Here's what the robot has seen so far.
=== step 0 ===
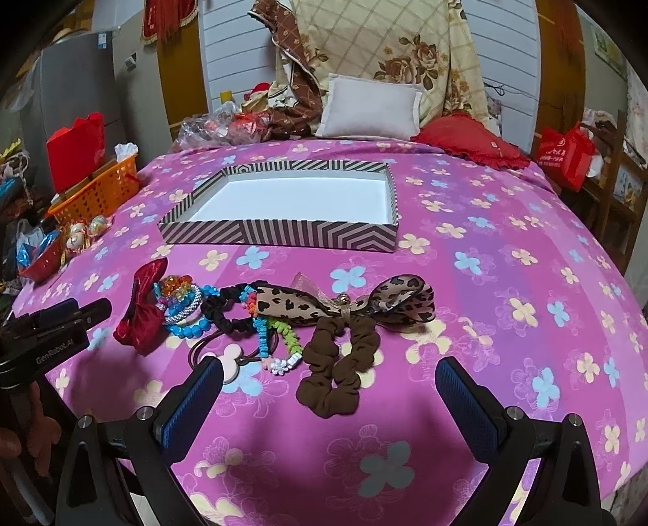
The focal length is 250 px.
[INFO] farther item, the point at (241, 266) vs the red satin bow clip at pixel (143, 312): point at (241, 266)
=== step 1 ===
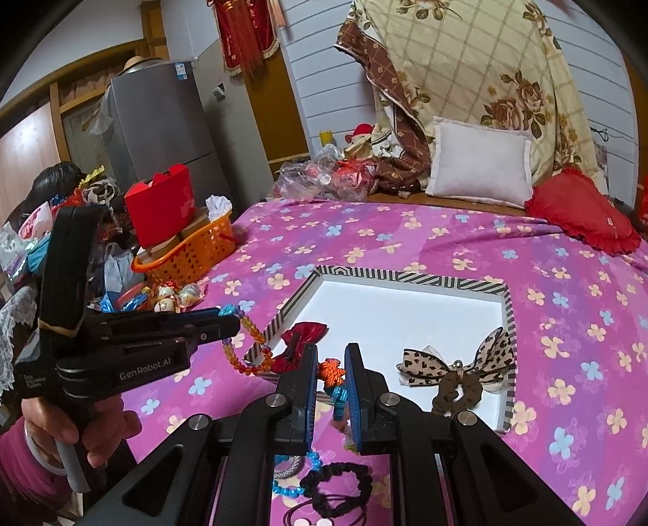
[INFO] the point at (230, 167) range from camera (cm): 172.5
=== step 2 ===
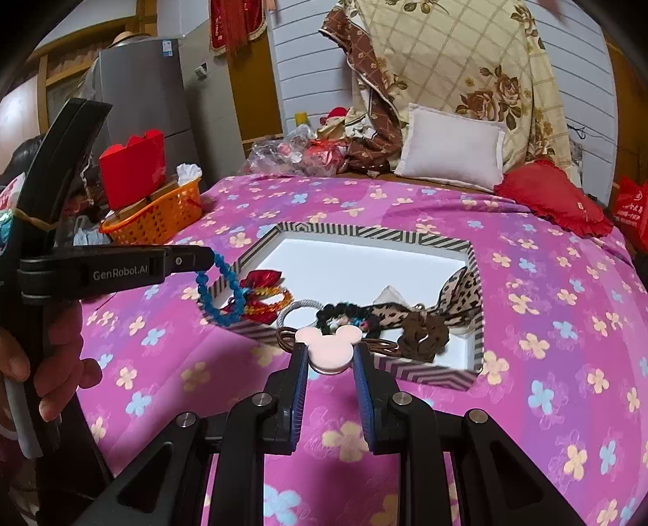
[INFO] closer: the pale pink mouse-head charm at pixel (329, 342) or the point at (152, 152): pale pink mouse-head charm at pixel (329, 342)
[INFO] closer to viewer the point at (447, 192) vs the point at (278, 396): point at (278, 396)
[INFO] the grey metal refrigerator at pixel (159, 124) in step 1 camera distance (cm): 100.3
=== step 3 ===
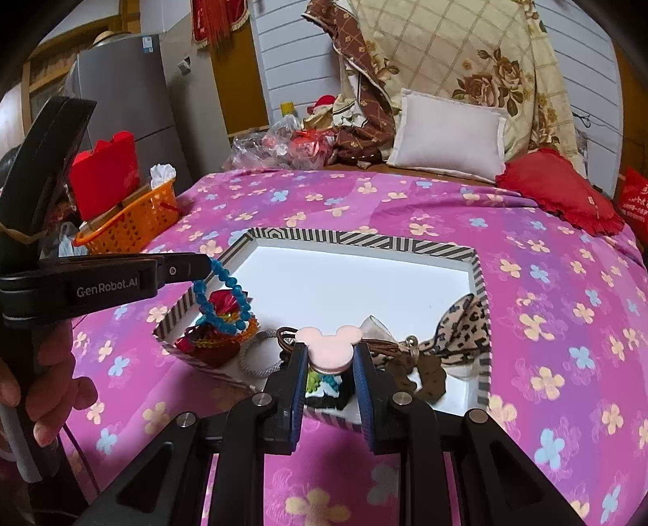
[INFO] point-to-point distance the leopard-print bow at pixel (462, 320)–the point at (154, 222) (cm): 67.6
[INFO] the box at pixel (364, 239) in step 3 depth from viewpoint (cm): 32.3
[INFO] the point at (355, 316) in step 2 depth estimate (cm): 25.8
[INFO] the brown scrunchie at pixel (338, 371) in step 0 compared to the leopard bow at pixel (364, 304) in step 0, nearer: brown scrunchie
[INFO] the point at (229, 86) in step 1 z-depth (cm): 132.8
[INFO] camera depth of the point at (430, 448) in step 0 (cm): 12.0
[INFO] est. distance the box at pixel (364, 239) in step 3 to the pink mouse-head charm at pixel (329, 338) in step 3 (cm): 21.2
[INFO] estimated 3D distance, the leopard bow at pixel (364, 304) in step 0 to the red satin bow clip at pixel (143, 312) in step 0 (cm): 21.1
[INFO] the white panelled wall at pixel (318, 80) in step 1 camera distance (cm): 105.8
